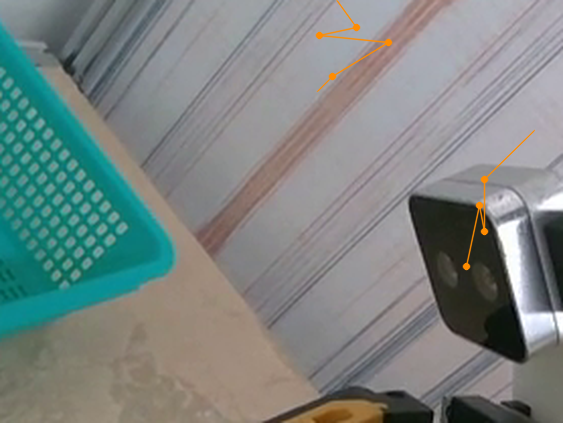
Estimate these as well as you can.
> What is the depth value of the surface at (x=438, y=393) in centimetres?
79.9
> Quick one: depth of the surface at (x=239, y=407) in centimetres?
69.6
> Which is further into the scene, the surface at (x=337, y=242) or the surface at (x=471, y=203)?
surface at (x=337, y=242)
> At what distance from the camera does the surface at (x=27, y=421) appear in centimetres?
54.8
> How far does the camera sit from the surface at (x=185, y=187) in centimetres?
92.4
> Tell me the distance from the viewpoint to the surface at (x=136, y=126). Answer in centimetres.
94.7
